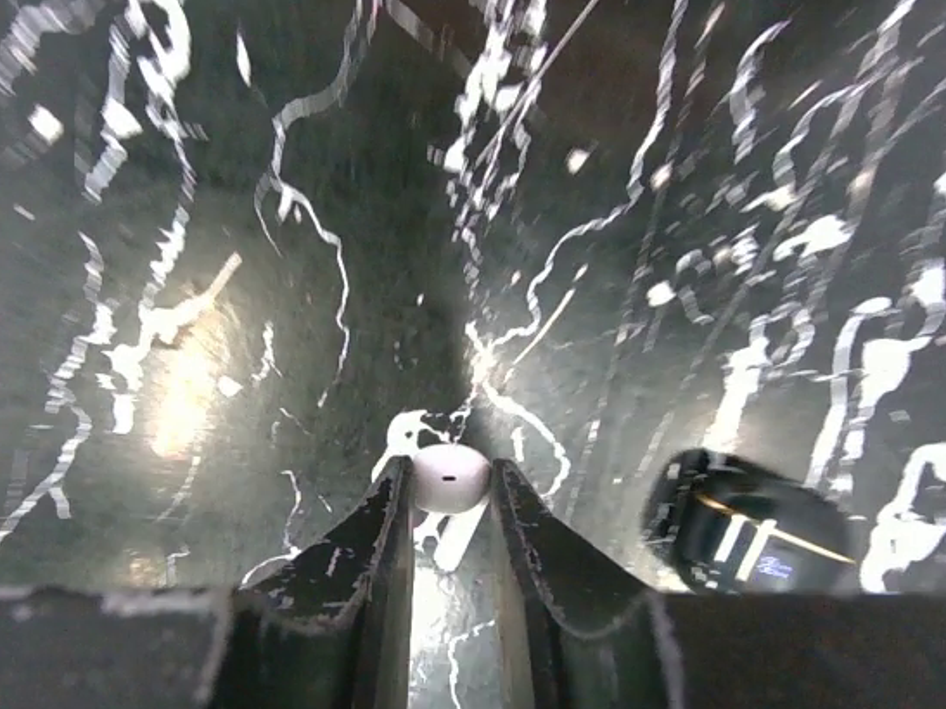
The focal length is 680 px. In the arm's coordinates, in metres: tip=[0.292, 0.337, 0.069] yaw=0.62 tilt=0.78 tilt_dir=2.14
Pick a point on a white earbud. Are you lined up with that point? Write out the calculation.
White earbud: at (450, 476)
Where the gripper would land if it went straight down: (453, 475)
Error right in the image ≈ -0.001 m
Error up in the image ≈ 0.002 m
Image right, in the arm's axes = (cos(yaw), sin(yaw)) = (cos(0.62), sin(0.62)) = (0.814, 0.581)
Image up, in the arm's axes = (-sin(yaw), cos(yaw)) = (-0.581, 0.814)
Move = error right · image right + error up · image up = -0.001 · (0.814, 0.581) + 0.002 · (-0.581, 0.814) = (-0.002, 0.001) m
Goal = tip + move = (0.292, 0.337) + (-0.002, 0.001) = (0.290, 0.338) m
Distance to move = √((-0.002)² + 0.001²) = 0.002 m
Lined up (within 0.02 m)? 0.002 < 0.02, so yes
